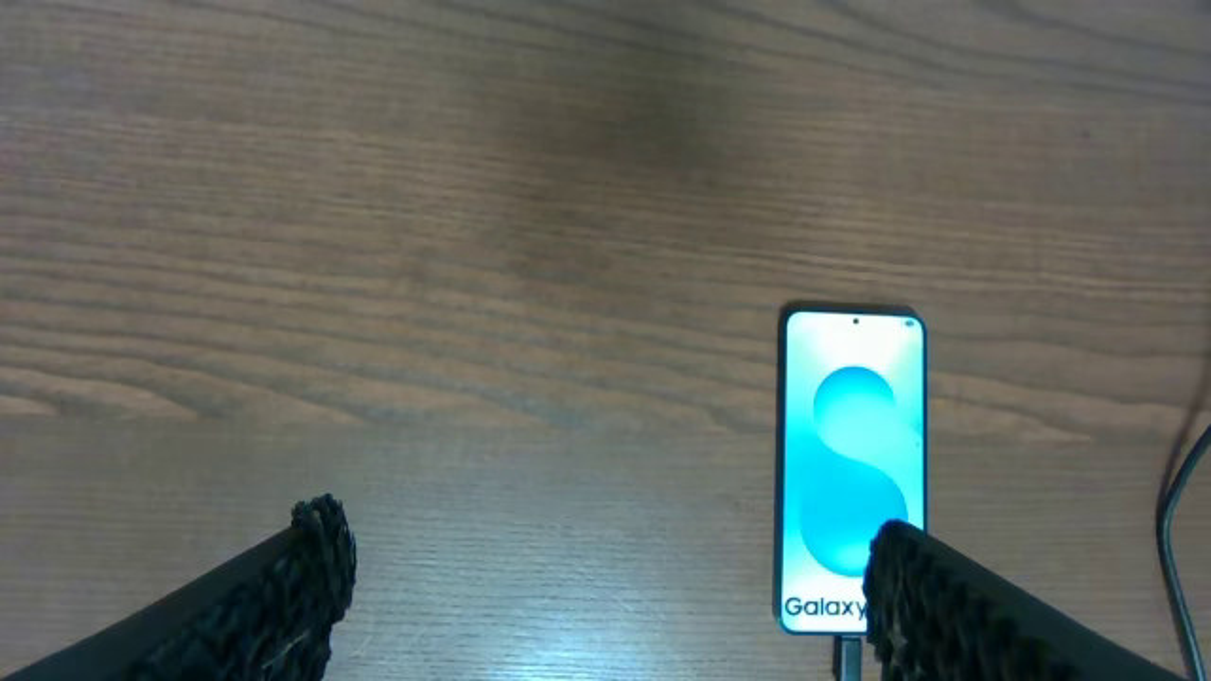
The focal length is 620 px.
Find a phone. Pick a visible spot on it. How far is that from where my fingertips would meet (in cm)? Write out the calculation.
Where the fingertips would meet: pixel (603, 558), depth ≈ 9.5 cm
Phone: pixel (852, 347), depth ≈ 30.6 cm
Forward = object depth − fingertip depth = 30.6 − 9.5 = 21.1 cm
Right of the fingertips ≈ 12.2 cm
Down from the fingertips ≈ -3.1 cm
Straight-line distance = √(forward² + right² + down²) = √(21.1² + 12.2² + (-3.1)²) = 24.6 cm
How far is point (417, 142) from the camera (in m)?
0.301
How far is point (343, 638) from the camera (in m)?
0.278
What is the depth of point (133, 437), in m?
0.276
